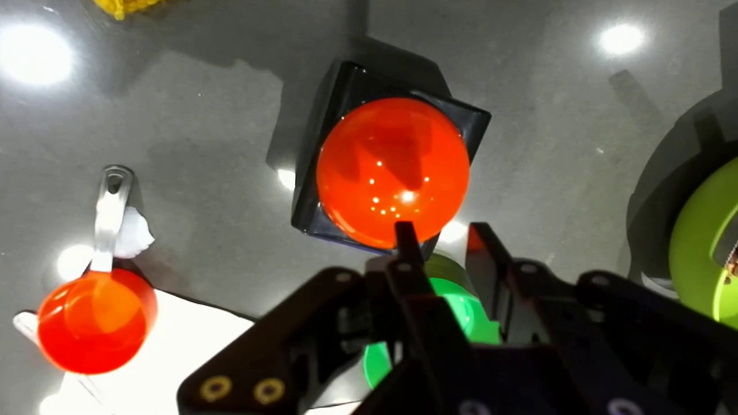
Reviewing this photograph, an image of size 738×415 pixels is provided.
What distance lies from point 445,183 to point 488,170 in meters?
0.131

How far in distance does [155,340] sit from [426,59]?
319 mm

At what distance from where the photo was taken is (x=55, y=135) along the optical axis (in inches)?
11.73

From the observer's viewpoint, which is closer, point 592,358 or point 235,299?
point 592,358

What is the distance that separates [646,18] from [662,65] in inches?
1.59

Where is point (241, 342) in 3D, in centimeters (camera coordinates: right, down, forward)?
(-2.8, 3.0, 9.4)

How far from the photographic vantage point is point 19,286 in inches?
13.10

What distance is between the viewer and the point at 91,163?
30.7cm

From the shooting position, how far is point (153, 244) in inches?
13.15

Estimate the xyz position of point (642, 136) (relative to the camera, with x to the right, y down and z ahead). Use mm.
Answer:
(226, -60, 352)

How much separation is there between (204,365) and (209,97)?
255 mm

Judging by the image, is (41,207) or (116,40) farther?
(41,207)

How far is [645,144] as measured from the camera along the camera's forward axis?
0.354 meters

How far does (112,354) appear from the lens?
1.068ft

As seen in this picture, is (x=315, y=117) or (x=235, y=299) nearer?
(x=315, y=117)

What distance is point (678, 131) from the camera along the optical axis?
1.160 ft

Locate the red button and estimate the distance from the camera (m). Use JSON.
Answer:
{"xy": [391, 170], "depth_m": 0.220}

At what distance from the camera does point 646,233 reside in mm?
386
